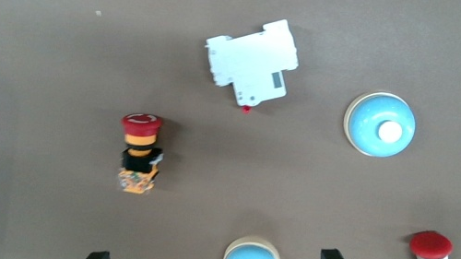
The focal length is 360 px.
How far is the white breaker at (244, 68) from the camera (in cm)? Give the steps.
Real span ~ 7.8 cm
Edges: (213, 77), (297, 55)
Span in the image = sqrt((297 - 213)**2 + (77 - 55)**2) = 87 px
Distance from the camera = focal length * real span / span in the image = 360 * 7.8 / 87 = 32.3 cm
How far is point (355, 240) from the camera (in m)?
0.381
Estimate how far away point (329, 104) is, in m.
0.355
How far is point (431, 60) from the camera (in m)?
0.337
